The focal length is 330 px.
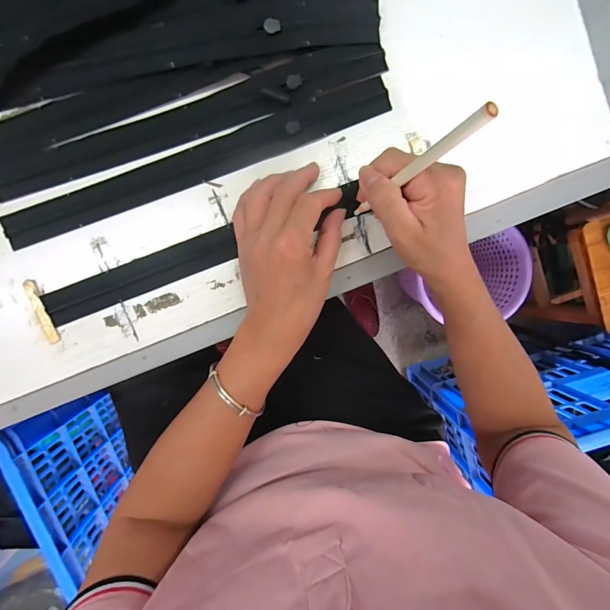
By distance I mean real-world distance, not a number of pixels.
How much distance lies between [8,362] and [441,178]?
1.300 ft

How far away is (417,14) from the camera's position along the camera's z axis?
0.935 feet

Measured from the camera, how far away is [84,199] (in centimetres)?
29.0

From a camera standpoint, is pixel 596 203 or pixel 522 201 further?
pixel 596 203

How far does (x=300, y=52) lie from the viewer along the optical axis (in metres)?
0.275

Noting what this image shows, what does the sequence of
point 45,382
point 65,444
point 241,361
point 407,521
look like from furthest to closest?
point 65,444 > point 45,382 > point 241,361 > point 407,521

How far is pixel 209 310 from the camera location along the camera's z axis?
0.305 m

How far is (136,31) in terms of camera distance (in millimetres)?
264

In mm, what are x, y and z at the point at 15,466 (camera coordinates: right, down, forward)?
(-407, 227, 465)

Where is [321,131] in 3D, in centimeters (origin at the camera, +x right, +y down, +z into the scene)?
(1.4, -15.3, 29.1)

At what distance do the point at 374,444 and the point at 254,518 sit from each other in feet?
0.464

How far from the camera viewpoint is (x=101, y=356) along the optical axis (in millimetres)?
302

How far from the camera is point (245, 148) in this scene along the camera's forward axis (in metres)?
0.289

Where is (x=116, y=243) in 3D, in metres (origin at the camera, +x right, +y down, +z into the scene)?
(-0.168, -0.055, 0.296)

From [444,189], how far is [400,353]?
2.948 feet

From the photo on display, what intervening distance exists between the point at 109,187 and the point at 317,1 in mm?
231

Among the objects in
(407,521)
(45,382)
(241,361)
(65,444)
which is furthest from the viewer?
(65,444)

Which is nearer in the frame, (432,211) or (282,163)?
(432,211)

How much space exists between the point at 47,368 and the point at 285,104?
0.318m

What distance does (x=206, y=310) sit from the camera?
30.4cm

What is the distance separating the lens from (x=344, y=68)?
0.286 meters

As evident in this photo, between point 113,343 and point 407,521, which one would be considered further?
point 113,343

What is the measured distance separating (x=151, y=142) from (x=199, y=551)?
13.55 inches
